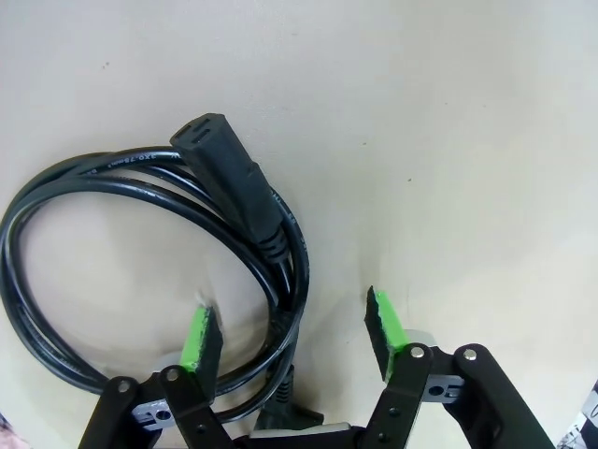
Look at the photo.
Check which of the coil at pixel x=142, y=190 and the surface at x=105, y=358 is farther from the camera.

Farther: the surface at x=105, y=358

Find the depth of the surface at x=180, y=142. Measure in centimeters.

Looks like 9.3 centimeters.

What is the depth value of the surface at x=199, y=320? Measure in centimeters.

13.0 centimeters.

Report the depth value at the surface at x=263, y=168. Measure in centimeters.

Approximately 13.2 centimeters.

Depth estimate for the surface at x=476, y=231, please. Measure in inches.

I'd estimate 6.0 inches.

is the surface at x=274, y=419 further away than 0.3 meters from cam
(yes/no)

No

